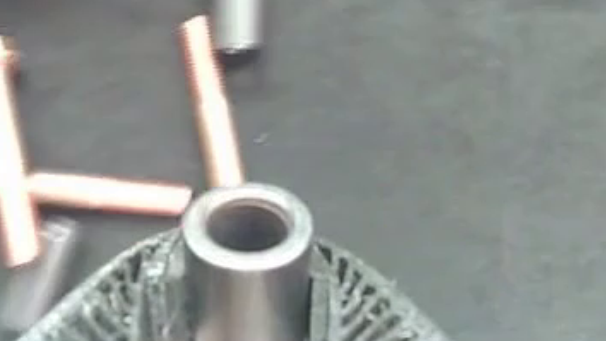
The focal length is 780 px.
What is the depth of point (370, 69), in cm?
26.5
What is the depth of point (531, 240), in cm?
25.9
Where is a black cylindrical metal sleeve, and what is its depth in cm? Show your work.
Location: (245, 232)
Edge pixels: (189, 306), (308, 306)
Span in the image = 308 - 189 = 119 px
True span ≈ 1.9 cm
Distance = focal length · true span / span in the image = 780 · 1.9 / 119 = 12.5 cm
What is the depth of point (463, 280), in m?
0.261
